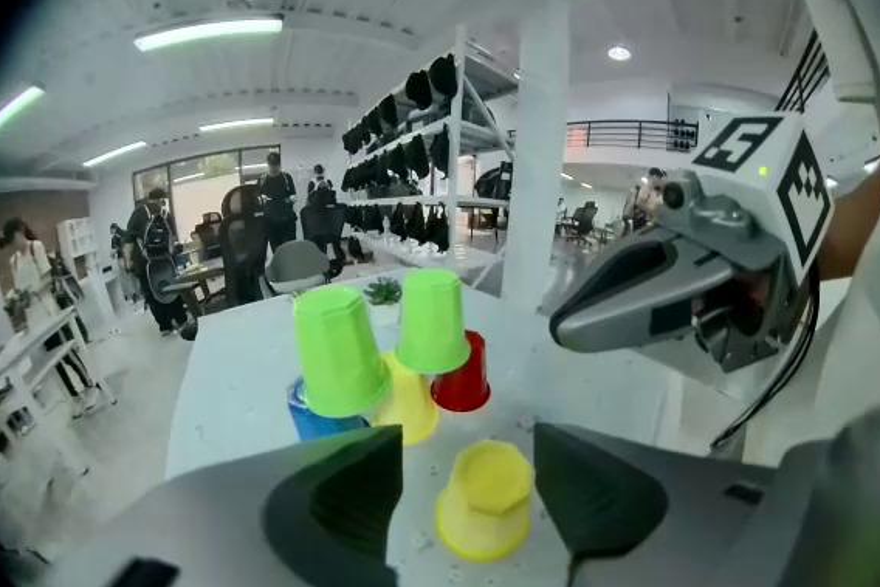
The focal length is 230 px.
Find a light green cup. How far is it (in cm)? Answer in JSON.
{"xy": [434, 344], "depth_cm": 19.3}
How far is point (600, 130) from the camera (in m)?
4.764
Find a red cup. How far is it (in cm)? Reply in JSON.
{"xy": [462, 389], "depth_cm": 24.6}
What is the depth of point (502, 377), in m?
0.312
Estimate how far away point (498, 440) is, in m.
0.222
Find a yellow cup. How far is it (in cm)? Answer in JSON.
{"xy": [411, 408], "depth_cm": 20.3}
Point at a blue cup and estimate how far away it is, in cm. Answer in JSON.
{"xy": [310, 428], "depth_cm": 15.3}
